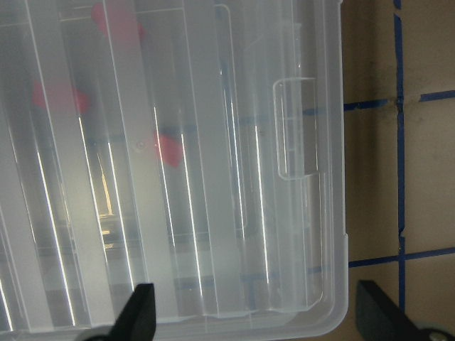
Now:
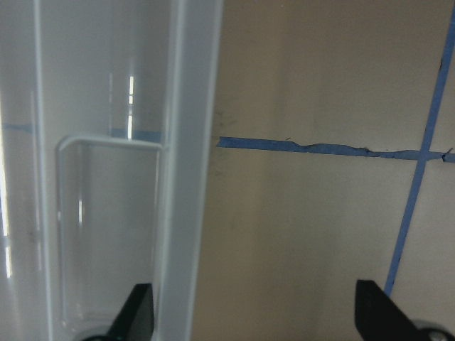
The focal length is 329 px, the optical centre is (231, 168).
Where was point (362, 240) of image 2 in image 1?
out of view
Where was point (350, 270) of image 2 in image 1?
out of view
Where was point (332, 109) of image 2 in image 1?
out of view
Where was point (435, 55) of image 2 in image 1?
out of view
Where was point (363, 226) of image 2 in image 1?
out of view
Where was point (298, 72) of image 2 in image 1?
out of view
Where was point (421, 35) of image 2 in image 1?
out of view
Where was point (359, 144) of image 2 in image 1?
out of view
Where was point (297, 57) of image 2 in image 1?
out of view
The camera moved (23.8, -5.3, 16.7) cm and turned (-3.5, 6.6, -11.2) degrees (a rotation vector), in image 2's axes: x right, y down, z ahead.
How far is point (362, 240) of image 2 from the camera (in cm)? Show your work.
Same point in image 1: out of view, so can't triangulate
Estimated depth: about 35.8 cm
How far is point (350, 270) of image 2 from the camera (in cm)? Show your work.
Same point in image 1: out of view, so can't triangulate
Estimated depth: about 36.7 cm
